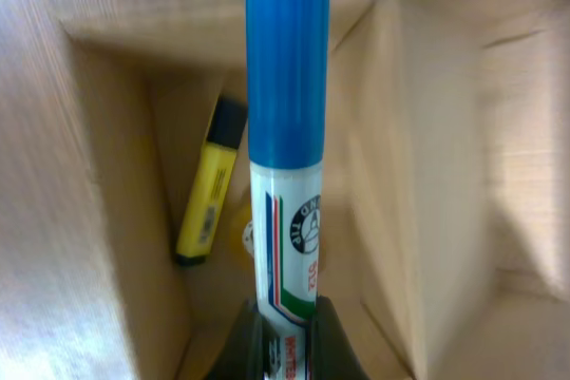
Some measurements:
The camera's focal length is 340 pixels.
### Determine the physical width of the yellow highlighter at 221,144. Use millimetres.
22 millimetres.

